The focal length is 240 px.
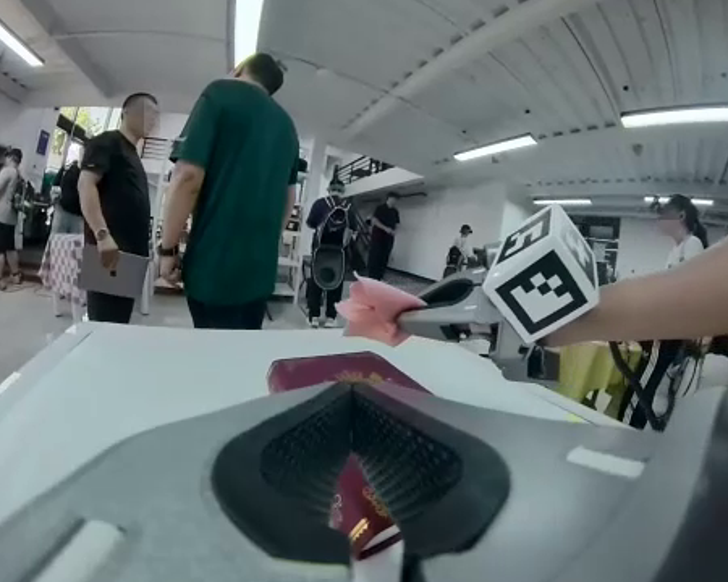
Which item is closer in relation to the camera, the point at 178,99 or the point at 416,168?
the point at 178,99

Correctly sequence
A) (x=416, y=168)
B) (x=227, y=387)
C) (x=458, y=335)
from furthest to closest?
(x=416, y=168)
(x=227, y=387)
(x=458, y=335)

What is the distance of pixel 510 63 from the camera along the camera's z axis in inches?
65.03

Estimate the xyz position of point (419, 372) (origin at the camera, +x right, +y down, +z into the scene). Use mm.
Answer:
(110, 162, 472)

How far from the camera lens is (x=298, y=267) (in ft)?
12.255

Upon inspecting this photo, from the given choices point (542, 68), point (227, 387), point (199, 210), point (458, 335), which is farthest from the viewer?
point (542, 68)

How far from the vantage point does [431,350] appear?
57.9 cm

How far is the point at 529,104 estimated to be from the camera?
220.0 centimetres

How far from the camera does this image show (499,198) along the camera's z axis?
190.61 inches

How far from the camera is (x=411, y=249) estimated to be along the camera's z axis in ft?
20.266

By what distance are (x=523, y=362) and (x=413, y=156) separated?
5.151m

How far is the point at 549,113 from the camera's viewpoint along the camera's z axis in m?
2.268

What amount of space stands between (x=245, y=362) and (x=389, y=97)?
351.9cm

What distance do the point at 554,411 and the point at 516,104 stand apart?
3560 mm

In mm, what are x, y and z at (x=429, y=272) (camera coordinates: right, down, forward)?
(1632, -448, 5980)

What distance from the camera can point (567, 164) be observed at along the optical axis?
338.5 centimetres

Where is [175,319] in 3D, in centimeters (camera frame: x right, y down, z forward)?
(-209.7, 36.6, 231.2)

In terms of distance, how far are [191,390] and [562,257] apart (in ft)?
1.367

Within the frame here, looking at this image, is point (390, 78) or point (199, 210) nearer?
point (199, 210)

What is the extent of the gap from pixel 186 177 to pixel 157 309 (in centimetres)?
272.8

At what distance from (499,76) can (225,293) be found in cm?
323.8

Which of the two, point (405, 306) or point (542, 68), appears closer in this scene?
point (405, 306)

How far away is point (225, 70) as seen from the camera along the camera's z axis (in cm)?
206.9
